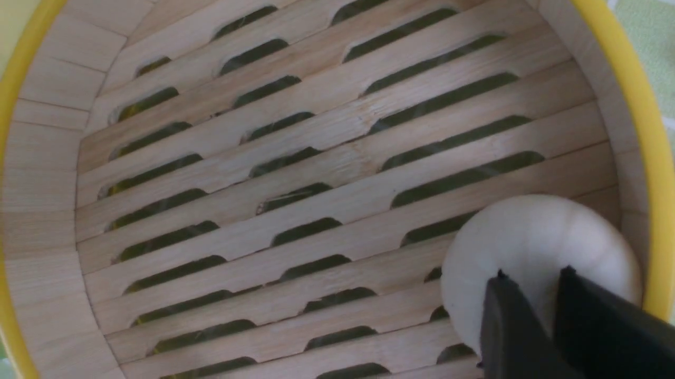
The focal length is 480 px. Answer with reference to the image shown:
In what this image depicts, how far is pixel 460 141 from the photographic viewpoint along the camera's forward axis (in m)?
0.166

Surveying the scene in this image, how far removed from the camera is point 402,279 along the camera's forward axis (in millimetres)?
173

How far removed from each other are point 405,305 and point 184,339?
0.308ft

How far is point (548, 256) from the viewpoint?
119 mm

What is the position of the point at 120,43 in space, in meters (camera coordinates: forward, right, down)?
(0.200, -0.095, -0.065)

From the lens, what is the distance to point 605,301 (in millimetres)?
99

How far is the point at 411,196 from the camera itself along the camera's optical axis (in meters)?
0.171

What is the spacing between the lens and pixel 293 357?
0.600 ft

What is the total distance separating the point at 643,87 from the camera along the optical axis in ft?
0.383

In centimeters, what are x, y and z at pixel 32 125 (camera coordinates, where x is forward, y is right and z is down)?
(18.4, -12.1, -2.8)

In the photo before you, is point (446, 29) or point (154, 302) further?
point (154, 302)

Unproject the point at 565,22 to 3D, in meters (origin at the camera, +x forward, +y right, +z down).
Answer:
(0.139, 0.063, -0.051)

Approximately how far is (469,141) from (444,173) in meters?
0.014

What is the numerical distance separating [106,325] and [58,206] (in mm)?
55

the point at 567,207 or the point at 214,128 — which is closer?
the point at 567,207

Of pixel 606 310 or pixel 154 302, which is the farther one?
pixel 154 302

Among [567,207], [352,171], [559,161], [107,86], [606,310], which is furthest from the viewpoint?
[107,86]

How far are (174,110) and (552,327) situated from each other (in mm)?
162

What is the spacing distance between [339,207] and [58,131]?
4.61 inches

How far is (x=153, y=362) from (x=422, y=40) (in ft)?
0.554

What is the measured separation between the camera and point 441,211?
6.60 inches

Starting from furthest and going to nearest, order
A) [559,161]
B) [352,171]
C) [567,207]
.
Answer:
[352,171] → [559,161] → [567,207]

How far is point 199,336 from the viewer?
0.645 ft
